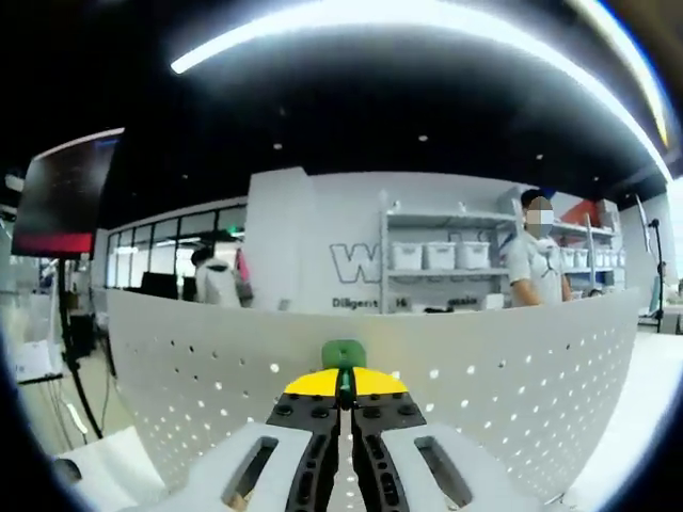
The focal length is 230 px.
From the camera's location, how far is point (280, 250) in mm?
2605

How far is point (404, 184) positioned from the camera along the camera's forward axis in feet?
8.892

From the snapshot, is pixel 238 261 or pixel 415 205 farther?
pixel 415 205

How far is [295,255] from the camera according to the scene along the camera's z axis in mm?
2584

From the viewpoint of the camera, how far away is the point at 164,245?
139.77 inches

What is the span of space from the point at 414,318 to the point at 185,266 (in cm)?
453.4

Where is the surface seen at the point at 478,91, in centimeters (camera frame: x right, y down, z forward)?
(118.9, -155.0, 130.8)

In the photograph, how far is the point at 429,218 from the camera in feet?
7.095

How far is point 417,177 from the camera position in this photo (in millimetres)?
2694

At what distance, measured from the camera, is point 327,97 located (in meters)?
1.643

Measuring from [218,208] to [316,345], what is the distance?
4.163 meters

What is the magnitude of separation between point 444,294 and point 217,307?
8.545 ft

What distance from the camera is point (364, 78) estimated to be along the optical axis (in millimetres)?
1416

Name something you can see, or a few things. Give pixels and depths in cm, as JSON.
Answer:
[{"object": "small green hook", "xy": [344, 354], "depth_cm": 11.8}]

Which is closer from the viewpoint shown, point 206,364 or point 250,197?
point 206,364

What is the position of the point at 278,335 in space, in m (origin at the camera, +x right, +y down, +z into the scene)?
(-0.043, 0.045, 0.135)

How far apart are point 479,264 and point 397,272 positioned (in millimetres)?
822

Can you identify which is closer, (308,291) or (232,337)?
(232,337)
